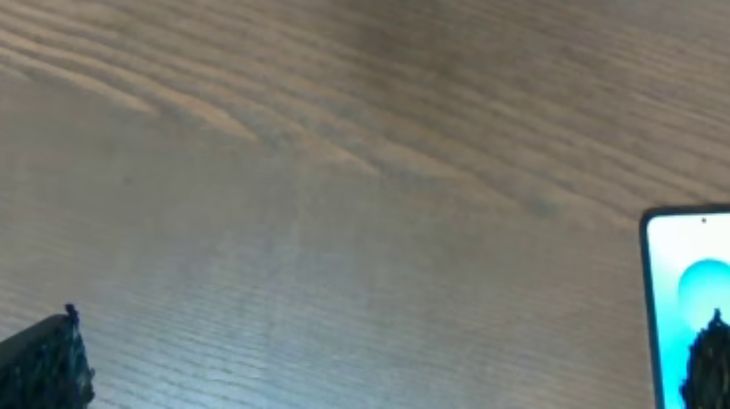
> Measured only along the gripper's pointing direction, how far away from the fingertips is the phone? Measure in cm. Round it.
Approximately 24cm.
> Looking at the gripper, is the phone off to its left or its right?
Right.
